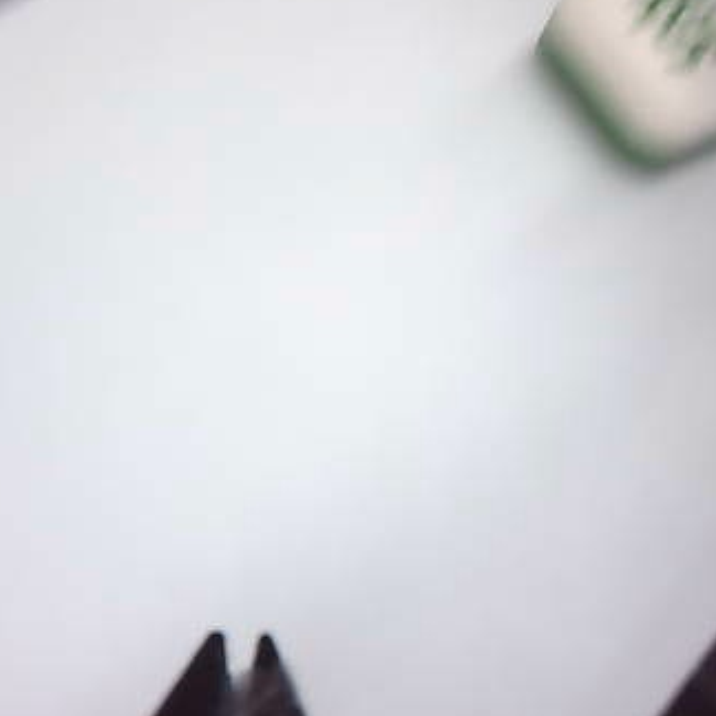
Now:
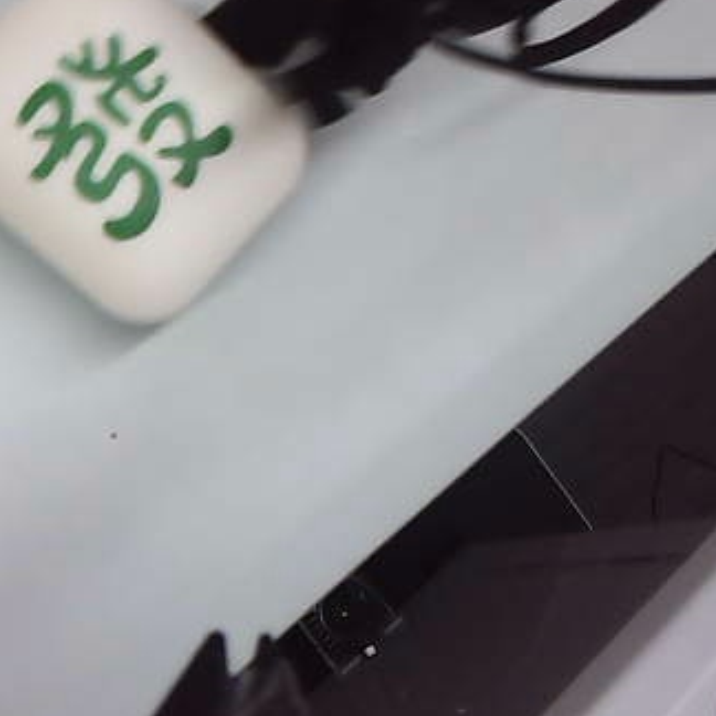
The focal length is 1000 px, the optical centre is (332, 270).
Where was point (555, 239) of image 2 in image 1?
[666, 506]
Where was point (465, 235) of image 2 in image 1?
[575, 519]
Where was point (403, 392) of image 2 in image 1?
[548, 695]
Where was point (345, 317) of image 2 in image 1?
[476, 625]
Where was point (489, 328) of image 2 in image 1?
[621, 611]
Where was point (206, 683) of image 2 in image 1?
on the gripper
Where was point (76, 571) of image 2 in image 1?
out of view
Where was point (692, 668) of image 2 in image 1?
out of view
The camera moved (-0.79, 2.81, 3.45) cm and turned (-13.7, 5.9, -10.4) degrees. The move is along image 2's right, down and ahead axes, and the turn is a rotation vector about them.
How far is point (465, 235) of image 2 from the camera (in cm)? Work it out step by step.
In image 1: (575, 519)
Lens distortion: small
With the camera's turn undone = (575, 519) rotated by (13.7, -5.9, 10.4) degrees = (437, 302)
Shift in y = 302 - 235 = 67 px
Pixels from centre = 302 - 270 = 32 px
Depth = (focal length × move down - pixels from centre × move ahead) / shift = (1000 × 2.81 - 32 × 3.45) / 67 = (2810 - 110.4) / 67 = 2699.6 / 67 = 40.3 cm
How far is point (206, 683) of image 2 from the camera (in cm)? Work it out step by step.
In image 1: it moves with the camera, so can't triangulate
Depth by eye ≈ 8.7 cm
